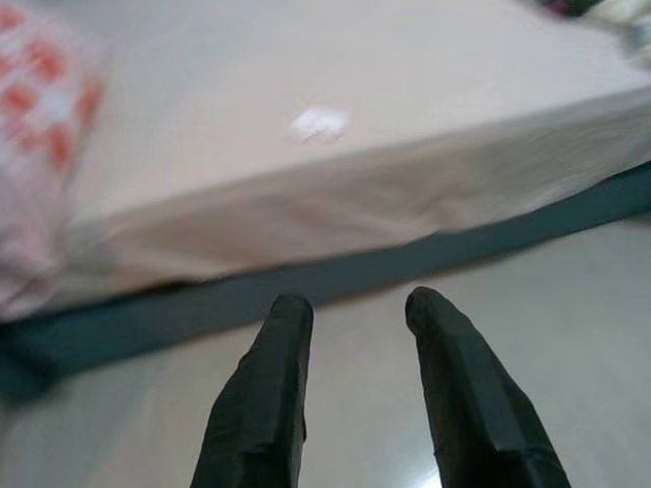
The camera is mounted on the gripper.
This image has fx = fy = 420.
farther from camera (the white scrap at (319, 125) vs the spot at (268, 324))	The white scrap at (319, 125).
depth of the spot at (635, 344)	34.8 in.
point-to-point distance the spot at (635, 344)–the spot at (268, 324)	41.5 in.
